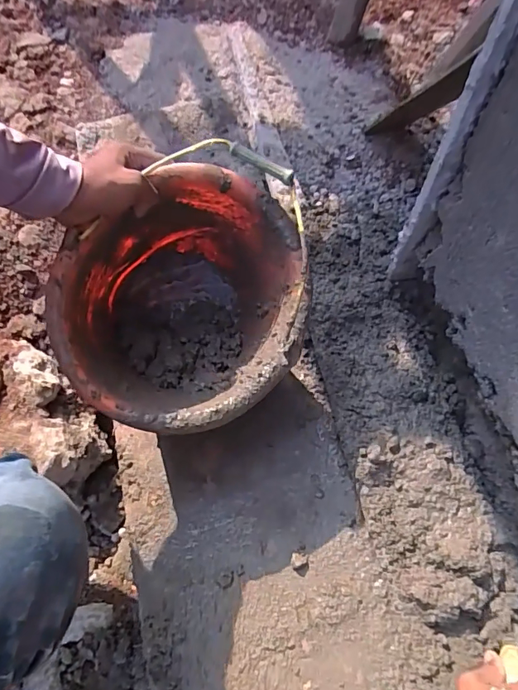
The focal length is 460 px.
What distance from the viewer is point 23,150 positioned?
416 millimetres

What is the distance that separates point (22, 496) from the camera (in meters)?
0.310

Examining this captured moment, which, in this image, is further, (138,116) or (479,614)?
(138,116)

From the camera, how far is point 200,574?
1.892 ft

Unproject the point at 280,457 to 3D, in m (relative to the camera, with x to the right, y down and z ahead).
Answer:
(0.029, 0.154, 0.638)

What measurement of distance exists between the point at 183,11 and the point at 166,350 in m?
0.877

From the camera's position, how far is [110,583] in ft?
2.176

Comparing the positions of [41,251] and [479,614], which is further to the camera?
[41,251]

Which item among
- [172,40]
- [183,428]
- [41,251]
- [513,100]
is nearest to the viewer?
[513,100]

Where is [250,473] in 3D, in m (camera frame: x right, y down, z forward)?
(-0.012, 0.175, 0.630)

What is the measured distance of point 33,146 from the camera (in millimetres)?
420

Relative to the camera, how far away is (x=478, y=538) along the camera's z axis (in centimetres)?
55.7

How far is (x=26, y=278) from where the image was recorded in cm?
79.2

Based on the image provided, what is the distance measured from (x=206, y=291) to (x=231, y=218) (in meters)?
0.152

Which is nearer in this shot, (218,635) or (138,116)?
(218,635)

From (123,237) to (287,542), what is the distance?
0.433 m

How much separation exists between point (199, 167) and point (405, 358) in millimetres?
385

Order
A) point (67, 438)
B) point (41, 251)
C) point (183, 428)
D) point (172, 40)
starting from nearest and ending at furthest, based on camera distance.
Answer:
point (183, 428) < point (67, 438) < point (41, 251) < point (172, 40)

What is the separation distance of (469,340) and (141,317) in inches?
17.41

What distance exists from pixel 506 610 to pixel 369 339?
14.32 inches

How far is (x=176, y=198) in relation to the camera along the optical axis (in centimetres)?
56.0

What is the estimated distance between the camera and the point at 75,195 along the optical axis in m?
0.459

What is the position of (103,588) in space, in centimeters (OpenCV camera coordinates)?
(-22.1, 34.5, 65.8)
